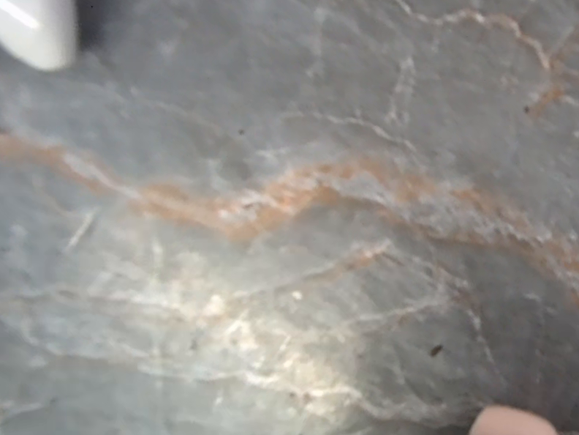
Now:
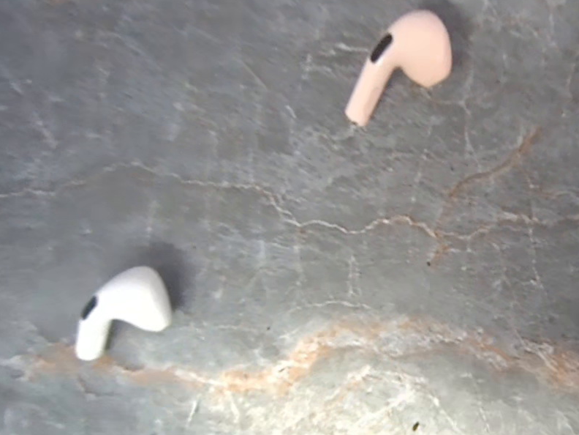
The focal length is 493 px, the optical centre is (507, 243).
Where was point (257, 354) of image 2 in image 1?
[213, 168]
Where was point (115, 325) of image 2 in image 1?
out of view
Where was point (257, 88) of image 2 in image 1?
out of view
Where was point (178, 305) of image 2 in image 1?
[92, 44]
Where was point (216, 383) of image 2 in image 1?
[131, 195]
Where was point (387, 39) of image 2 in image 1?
out of view
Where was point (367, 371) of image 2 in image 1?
[384, 248]
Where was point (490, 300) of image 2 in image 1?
out of view
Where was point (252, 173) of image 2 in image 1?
out of view
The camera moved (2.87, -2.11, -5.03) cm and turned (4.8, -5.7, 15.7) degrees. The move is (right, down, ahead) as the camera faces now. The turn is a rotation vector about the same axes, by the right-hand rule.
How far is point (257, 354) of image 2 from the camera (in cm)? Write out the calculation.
In image 1: (213, 168)
Lens distortion: small, but non-square pixels can throw off triangulation
Depth ≈ 14.0 cm
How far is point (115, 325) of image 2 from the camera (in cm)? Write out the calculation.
In image 1: out of view, so can't triangulate
Depth ≈ 13.9 cm
